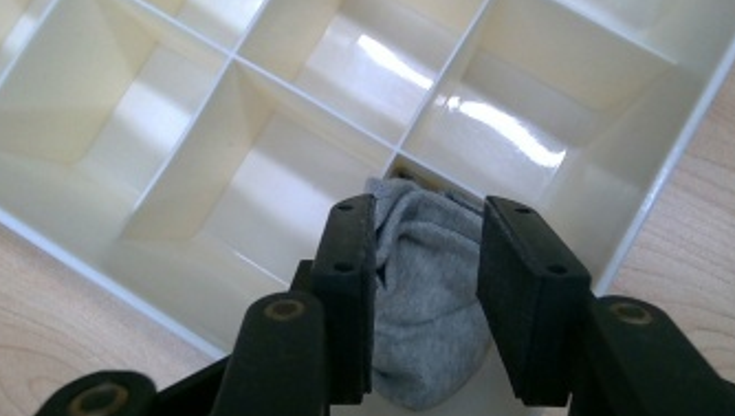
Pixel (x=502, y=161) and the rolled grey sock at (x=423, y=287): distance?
Roughly 61 millimeters
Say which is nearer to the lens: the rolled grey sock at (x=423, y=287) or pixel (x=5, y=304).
The rolled grey sock at (x=423, y=287)
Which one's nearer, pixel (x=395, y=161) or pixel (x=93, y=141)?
Pixel (x=395, y=161)
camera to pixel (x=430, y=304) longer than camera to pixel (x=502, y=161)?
No
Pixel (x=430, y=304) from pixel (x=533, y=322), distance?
Roughly 88 millimeters
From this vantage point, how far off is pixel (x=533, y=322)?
Roughly 73 millimeters
